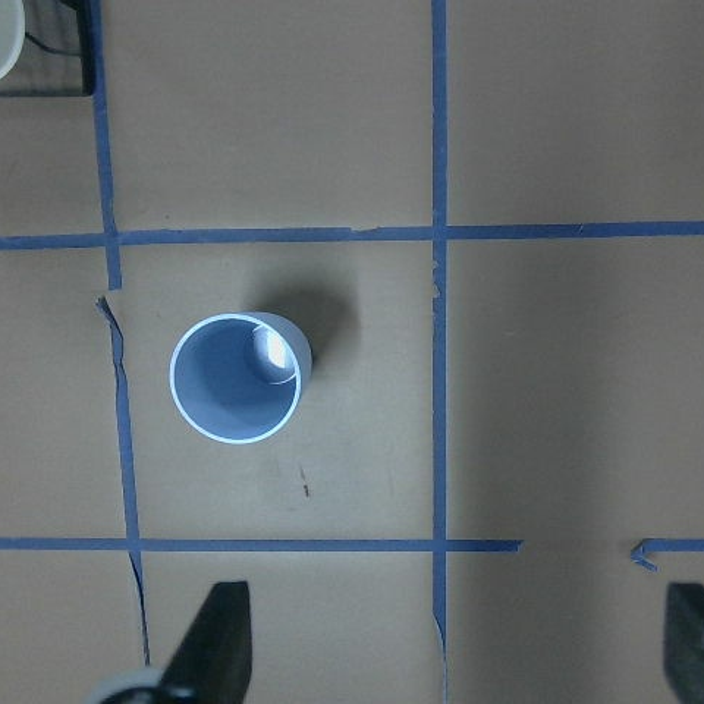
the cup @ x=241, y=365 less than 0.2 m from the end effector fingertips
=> no
